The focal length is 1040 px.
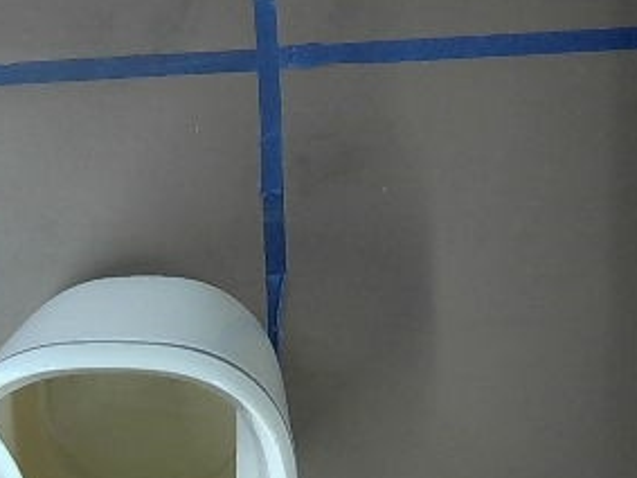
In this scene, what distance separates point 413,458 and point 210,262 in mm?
141

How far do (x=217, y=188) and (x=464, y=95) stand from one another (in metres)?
0.121

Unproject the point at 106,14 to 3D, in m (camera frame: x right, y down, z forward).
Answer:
(-0.094, -0.100, 0.459)

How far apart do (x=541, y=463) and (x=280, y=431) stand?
20.0 centimetres

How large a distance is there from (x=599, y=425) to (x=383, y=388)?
108 mm

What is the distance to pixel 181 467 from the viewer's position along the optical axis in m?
0.508

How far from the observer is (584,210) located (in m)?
0.492

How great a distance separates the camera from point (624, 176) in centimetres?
49.0

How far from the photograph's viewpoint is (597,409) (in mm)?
516

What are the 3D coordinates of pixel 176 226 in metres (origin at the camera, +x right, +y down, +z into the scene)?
(-0.066, -0.006, 0.484)

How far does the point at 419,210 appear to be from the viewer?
1.602 feet

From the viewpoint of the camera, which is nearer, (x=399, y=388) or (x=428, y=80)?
(x=428, y=80)

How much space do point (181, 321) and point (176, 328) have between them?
0.039ft

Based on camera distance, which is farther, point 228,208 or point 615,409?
point 615,409

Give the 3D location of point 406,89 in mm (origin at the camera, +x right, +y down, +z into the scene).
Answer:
(40, -68, 475)

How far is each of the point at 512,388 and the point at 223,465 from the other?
0.476 feet

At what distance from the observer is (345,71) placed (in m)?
0.471

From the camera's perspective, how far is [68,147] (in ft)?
1.550

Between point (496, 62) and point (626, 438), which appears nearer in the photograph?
point (496, 62)

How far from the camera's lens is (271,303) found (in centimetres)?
49.5

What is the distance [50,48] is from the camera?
461 millimetres
